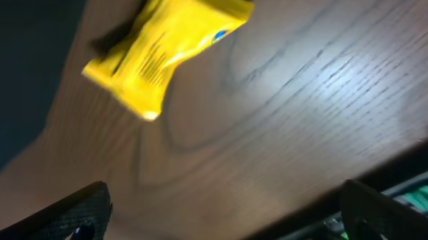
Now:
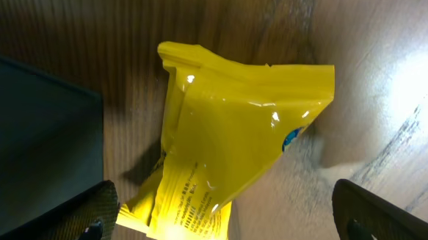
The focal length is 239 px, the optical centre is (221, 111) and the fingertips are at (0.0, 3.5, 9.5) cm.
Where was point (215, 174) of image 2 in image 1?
[173, 41]
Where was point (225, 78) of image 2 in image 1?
out of view
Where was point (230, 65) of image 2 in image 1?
out of view
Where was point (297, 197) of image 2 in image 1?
[214, 83]
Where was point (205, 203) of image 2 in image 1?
[161, 59]
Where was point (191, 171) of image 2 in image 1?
[159, 37]
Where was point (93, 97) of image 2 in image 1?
out of view
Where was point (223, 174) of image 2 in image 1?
[178, 42]
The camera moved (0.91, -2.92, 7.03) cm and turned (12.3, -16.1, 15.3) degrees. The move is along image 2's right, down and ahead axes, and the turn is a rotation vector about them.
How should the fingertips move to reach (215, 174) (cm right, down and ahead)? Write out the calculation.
In image 1: (173, 41)
Lens distortion: small
With the camera's turn undone = (173, 41) rotated by (-12.3, 16.1, -15.3) degrees = (232, 100)
Parallax in y = 100 − 174 = -74 px
Pixels from centre = 100 − 111 = -11 px
Depth = (focal length × move down − pixels from centre × move ahead) ÷ parallax = (239 × (-2.92) − (-11) × 7.03) ÷ (-74) = (-697.88 − (-77.33)) ÷ (-74) = -620.55 ÷ (-74) = 8.4 cm
Right of the camera = (x − centre x) × depth ÷ focal length = (215 − 221) × 8.4 ÷ 239 = -0.2 cm
Down from the camera = (y − centre y) × depth ÷ focal length = (174 − 111) × 8.4 ÷ 239 = 2.2 cm
From the fingertips = (right, down, depth) − fingertips = (-0.2, 2.2, 8.4) − (0.0, 3.5, 9.5) = (-0.2, -1.3, -1.1) cm
Would the fingertips close on that exact spot? maybe
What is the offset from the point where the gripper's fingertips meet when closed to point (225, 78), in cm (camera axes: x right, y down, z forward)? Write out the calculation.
In image 1: out of view, so can't triangulate
Estimated depth ≈ 7.8 cm
Right of the camera = (x − centre x) × depth ÷ focal length = (225 − 221) × 7.8 ÷ 239 = 0.1 cm
Down from the camera = (y − centre y) × depth ÷ focal length = (78 − 111) × 7.8 ÷ 239 = -1.1 cm
From the fingertips = (right, down, depth) − fingertips = (0.1, -1.1, 7.8) − (0.0, 3.5, 9.5) = (0.1, -4.6, -1.7) cm
Would the fingertips close on that exact spot? no
